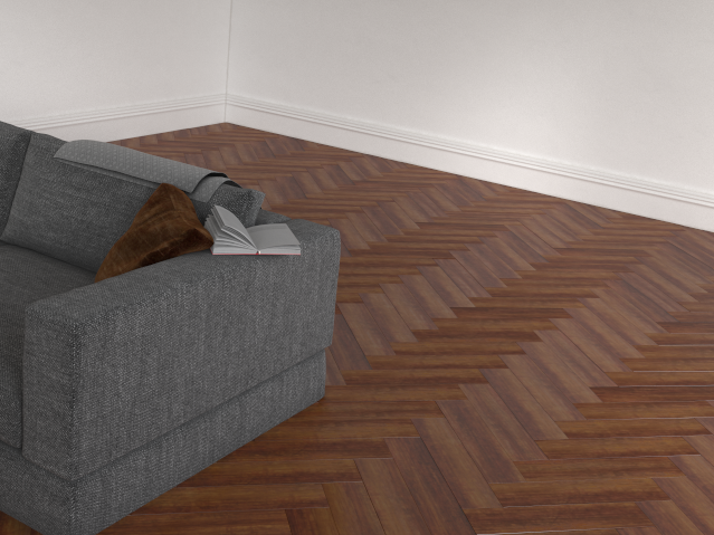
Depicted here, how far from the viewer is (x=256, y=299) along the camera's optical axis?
10.2ft

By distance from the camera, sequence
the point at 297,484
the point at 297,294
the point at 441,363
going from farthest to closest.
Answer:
the point at 441,363
the point at 297,294
the point at 297,484

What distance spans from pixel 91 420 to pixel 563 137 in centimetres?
492

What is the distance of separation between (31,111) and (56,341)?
14.9ft

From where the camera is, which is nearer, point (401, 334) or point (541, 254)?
point (401, 334)

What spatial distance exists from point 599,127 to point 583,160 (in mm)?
249

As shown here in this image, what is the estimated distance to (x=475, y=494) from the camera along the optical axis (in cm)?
313

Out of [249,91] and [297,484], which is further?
[249,91]

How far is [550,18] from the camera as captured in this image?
22.0 feet

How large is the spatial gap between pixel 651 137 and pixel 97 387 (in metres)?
4.87

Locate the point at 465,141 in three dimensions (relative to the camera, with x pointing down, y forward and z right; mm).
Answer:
(-928, 7250, 795)

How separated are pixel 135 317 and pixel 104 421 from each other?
29 centimetres

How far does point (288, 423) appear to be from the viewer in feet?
11.3

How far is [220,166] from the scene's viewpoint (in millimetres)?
6845

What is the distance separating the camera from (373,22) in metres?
7.42

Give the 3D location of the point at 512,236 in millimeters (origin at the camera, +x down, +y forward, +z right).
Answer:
(-188, 5905, 924)

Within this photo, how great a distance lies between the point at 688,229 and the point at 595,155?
0.80m

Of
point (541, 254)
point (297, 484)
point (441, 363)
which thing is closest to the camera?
point (297, 484)

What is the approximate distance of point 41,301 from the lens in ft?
8.44

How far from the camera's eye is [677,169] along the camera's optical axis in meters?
6.49

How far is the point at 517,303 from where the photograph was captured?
481 centimetres

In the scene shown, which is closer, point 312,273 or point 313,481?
point 313,481

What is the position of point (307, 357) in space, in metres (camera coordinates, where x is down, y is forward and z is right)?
(0.32, 3.52, -0.17)
